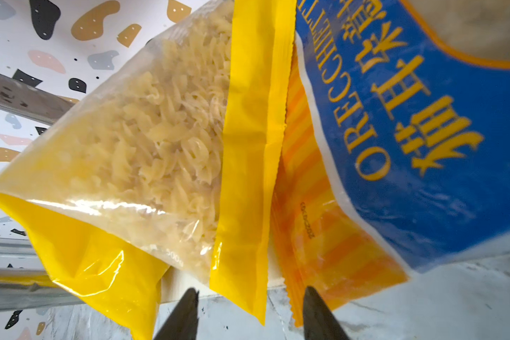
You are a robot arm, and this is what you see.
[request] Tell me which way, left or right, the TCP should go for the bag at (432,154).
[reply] Horizontally, the bag at (432,154) is offset from the gripper to the right.
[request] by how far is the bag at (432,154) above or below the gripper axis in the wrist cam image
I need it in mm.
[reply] In the gripper's frame, the bag at (432,154) sits relative to its pointing line, up or down, at 60 mm up.
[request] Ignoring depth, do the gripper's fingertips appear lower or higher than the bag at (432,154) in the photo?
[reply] The gripper's fingertips are lower in the photo.
